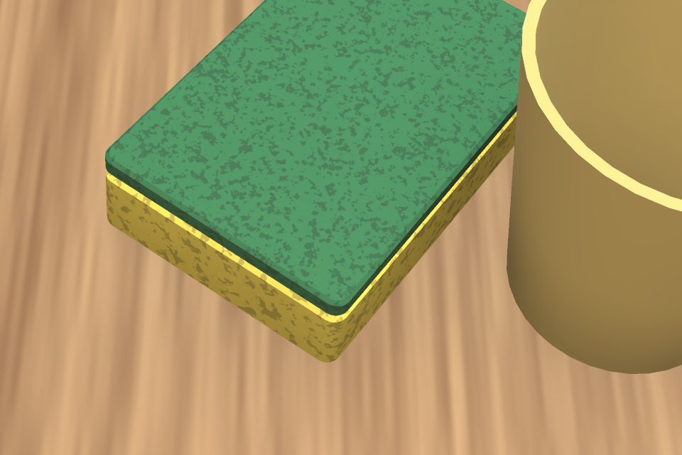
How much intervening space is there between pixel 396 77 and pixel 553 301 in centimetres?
7.3

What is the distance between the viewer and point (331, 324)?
14.39 inches

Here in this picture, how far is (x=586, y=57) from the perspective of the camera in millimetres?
380

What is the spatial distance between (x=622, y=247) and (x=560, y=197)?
1.7cm

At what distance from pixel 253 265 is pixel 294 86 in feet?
0.176

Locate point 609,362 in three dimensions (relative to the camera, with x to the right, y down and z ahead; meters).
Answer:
(0.067, 0.033, 0.384)

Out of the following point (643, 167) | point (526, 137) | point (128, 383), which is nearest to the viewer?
point (526, 137)

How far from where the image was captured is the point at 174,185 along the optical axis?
0.373m

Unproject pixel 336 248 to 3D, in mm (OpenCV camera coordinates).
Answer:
(-1, 5, 367)

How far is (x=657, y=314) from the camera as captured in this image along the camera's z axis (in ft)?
1.171

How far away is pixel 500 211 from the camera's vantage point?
41.5cm

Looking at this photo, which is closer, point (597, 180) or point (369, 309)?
point (597, 180)

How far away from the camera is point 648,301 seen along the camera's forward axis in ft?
1.154

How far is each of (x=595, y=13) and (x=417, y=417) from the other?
10.6 cm

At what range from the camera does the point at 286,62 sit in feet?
1.312

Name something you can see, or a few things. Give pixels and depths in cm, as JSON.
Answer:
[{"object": "sponge", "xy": [321, 154], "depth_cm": 38.3}]

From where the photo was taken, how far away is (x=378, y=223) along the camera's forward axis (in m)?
0.373

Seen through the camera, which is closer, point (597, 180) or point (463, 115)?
point (597, 180)
